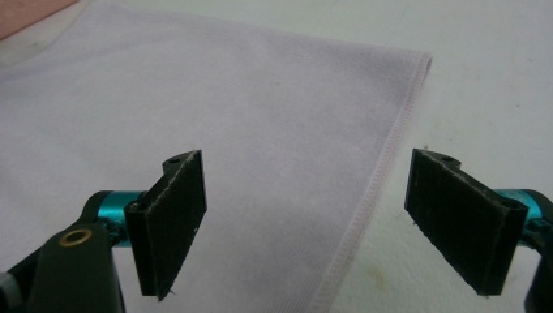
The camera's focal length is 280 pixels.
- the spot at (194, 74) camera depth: 24cm
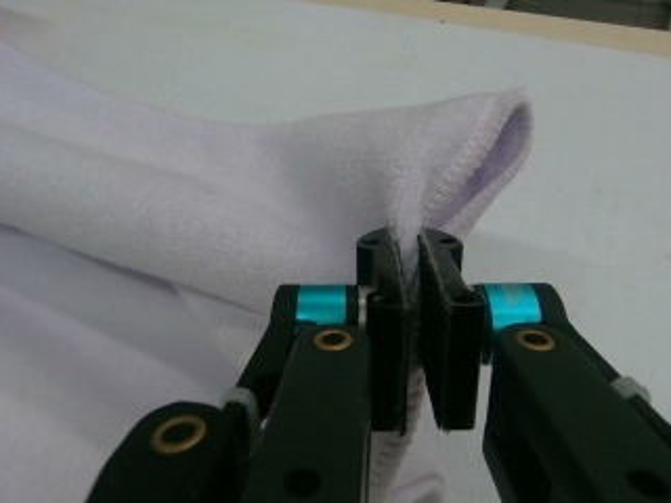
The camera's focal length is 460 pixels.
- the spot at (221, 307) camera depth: 20cm
